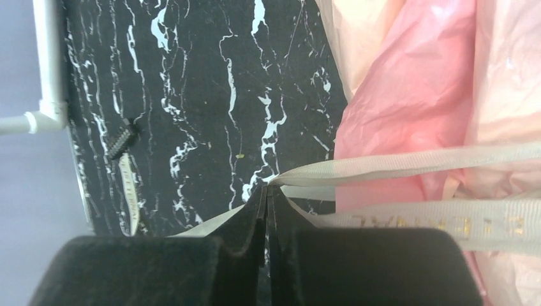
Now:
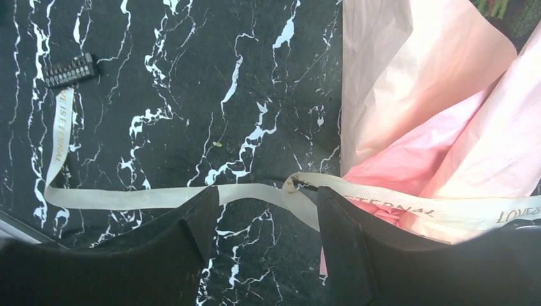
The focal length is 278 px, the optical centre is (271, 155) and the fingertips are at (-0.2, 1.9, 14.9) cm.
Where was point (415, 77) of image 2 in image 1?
out of view
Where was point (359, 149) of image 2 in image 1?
[354, 87]
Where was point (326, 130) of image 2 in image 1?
[337, 93]
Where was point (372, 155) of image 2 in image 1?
[365, 82]
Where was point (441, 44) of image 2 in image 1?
out of view
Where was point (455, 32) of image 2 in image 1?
out of view
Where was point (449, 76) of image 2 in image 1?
out of view
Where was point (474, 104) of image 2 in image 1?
out of view
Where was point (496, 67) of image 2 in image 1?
out of view
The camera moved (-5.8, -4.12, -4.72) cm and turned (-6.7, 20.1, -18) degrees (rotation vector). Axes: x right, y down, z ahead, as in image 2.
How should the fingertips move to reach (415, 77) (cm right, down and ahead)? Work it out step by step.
In image 1: out of view, so can't triangulate
Depth by eye ≈ 16.6 cm
Right of the camera = (x − centre x) × depth ÷ focal length = (415 − 271) × 16.6 ÷ 278 = 8.6 cm
Down from the camera = (y − centre y) × depth ÷ focal length = (77 − 155) × 16.6 ÷ 278 = -4.7 cm
Offset = (right, down, depth) − fingertips = (8.6, -4.7, 16.6) − (-0.2, 1.9, 14.9) = (8.8, -6.6, 1.7) cm
Is that point where the fingertips would close? no
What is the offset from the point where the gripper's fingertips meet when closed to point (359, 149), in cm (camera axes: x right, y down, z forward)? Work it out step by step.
In image 1: (354, 87)
Lens distortion: small
Corrected for the turn = (354, 87) rotated by (6.7, -20.1, 18) degrees = (278, 70)
Shift in x = 278 − 359 = -81 px
Pixels from centre = 278 − 271 = 7 px
Depth = (focal length × move right − pixels from centre × move ahead) ÷ shift = (278 × (-5.8) − 7 × (-4.72)) ÷ (-81) = (-1612.4 − (-33.04)) ÷ (-81) = -1579.36 ÷ (-81) = 19.5 cm
Right of the camera = (x − centre x) × depth ÷ focal length = (359 − 271) × 19.5 ÷ 278 = 6.2 cm
Down from the camera = (y − centre y) × depth ÷ focal length = (149 − 155) × 19.5 ÷ 278 = -0.4 cm
Offset = (right, down, depth) − fingertips = (6.2, -0.4, 19.5) − (-0.2, 1.9, 14.9) = (6.4, -2.3, 4.6) cm
Is that point where the fingertips would close? no
